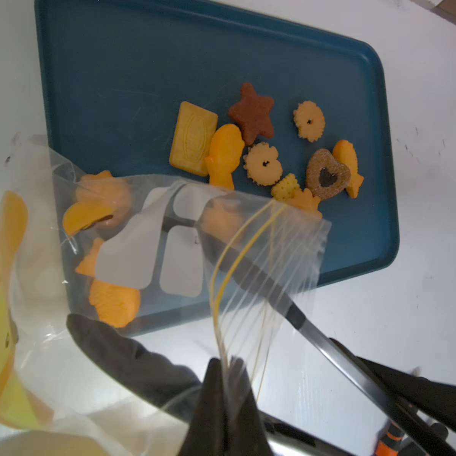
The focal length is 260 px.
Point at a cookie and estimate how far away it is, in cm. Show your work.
Pixel: (261, 157)
Edges: (245, 169), (278, 160)
Span in the image = √((278 − 245)² + (169 − 160)²) = 34 px
True span ≈ 3.6 cm
Distance from the camera = focal length × true span / span in the image = 260 × 3.6 / 34 = 27.5 cm
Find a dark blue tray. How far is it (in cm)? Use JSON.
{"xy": [139, 78], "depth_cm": 21.6}
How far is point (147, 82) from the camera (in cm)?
21.8
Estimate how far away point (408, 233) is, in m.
0.359
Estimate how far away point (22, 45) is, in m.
0.187
